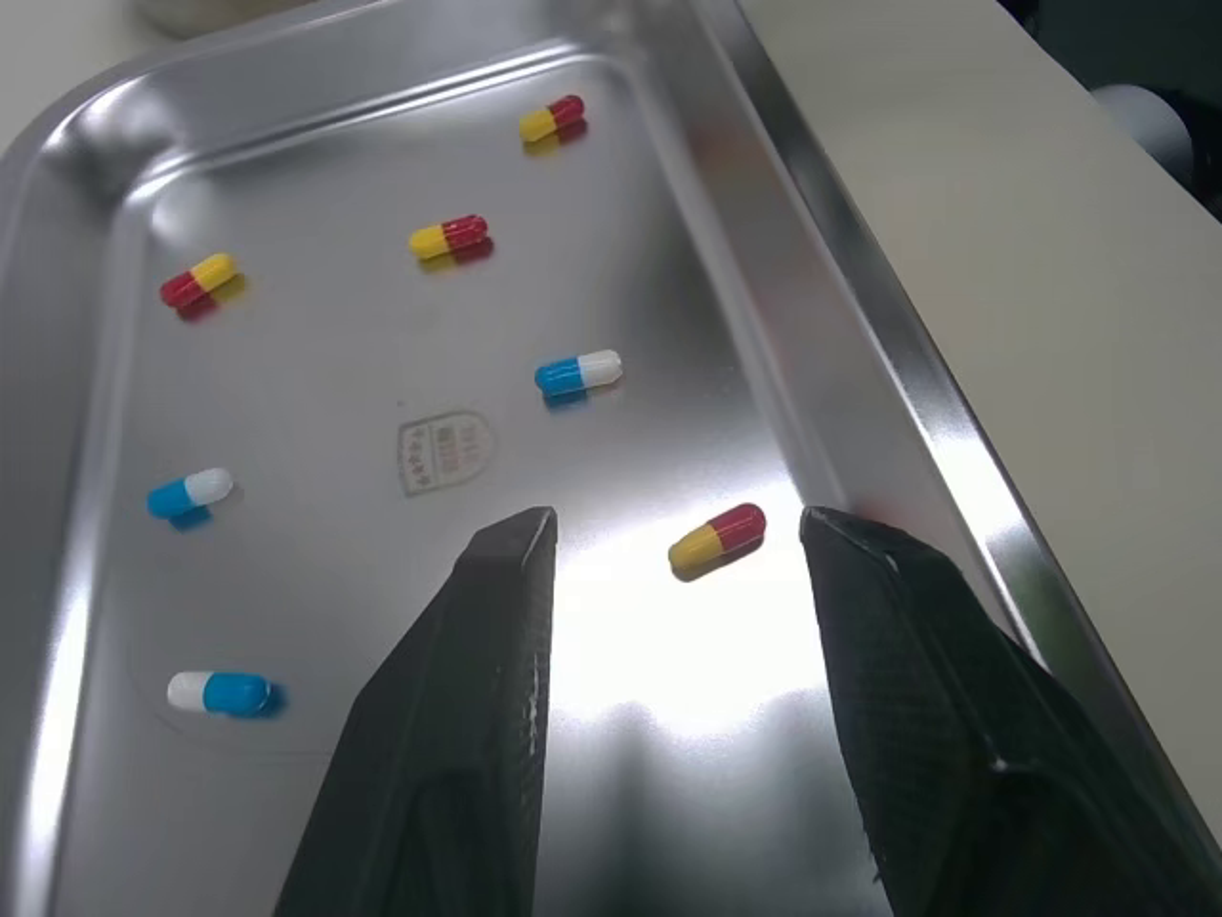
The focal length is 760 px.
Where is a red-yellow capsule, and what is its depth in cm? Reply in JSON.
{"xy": [716, 539], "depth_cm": 14.4}
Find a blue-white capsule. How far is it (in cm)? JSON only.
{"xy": [577, 373], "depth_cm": 16.8}
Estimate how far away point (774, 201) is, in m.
0.167
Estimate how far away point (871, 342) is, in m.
0.139
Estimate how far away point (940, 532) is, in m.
0.125
